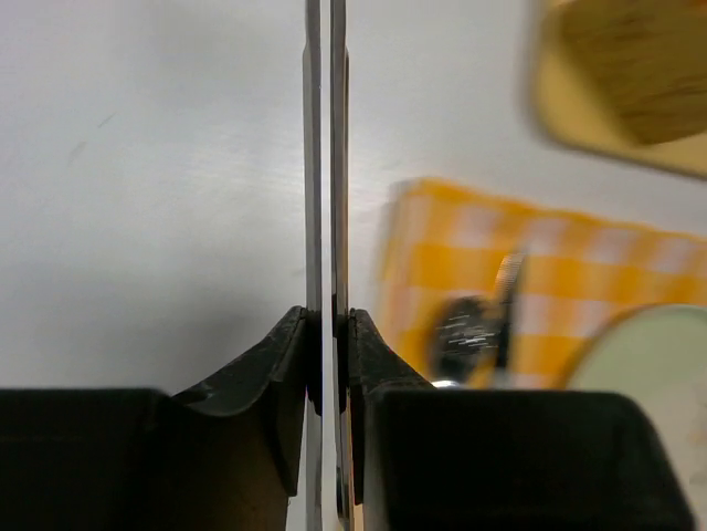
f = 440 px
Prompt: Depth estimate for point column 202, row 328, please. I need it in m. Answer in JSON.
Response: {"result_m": 0.239}

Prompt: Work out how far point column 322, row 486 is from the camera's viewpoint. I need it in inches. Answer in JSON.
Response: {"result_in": 9.9}

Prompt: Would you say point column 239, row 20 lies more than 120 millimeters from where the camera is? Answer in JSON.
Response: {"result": true}

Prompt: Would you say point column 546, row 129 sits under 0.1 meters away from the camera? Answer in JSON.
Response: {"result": false}

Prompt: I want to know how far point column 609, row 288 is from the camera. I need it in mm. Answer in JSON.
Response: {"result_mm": 306}

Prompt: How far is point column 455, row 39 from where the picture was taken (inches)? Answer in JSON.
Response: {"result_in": 10.7}

